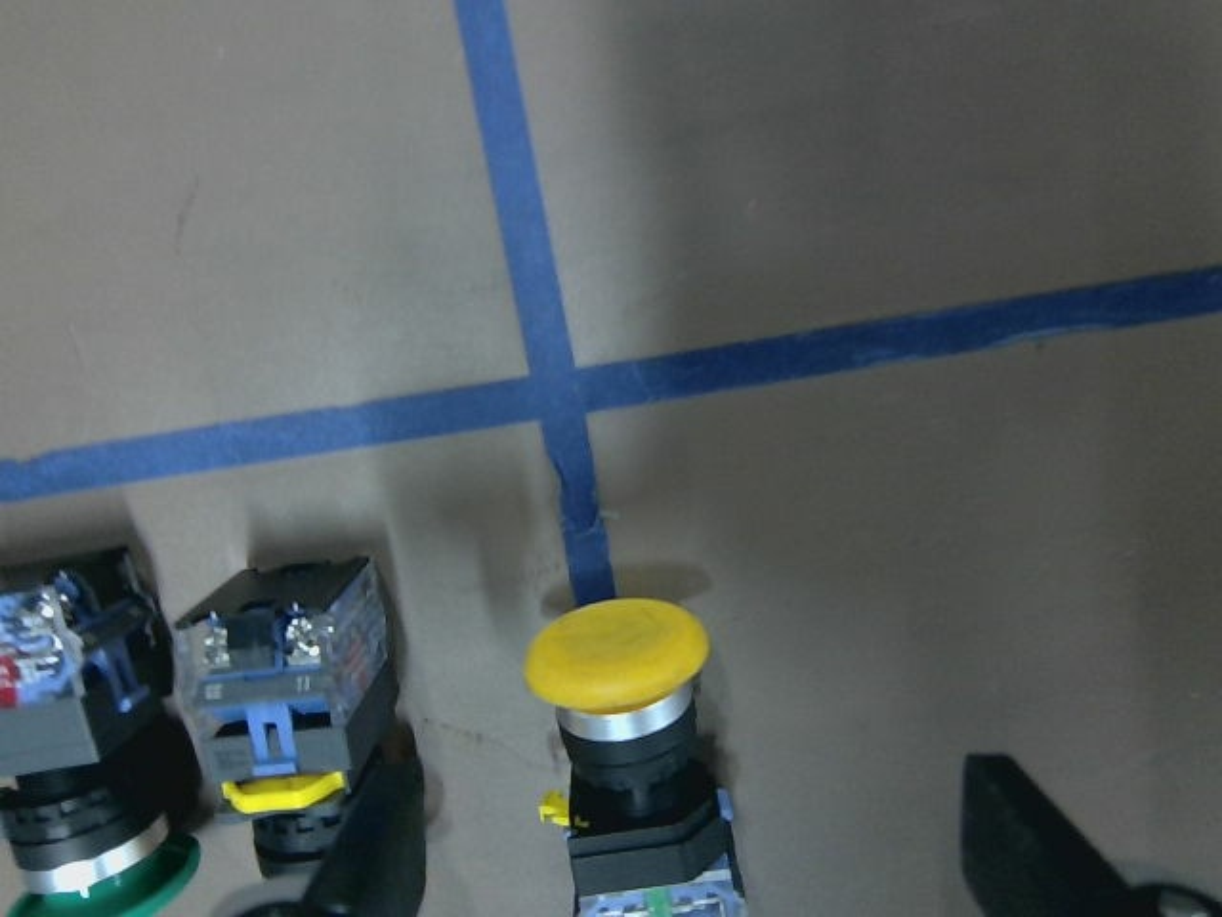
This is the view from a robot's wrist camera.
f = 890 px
Q: Hey, how wide's the yellow button @ (613, 658) (centimeters)? Reply in plain English.
A: Edge to edge, the yellow button @ (613, 658) spans 3.7 cm.
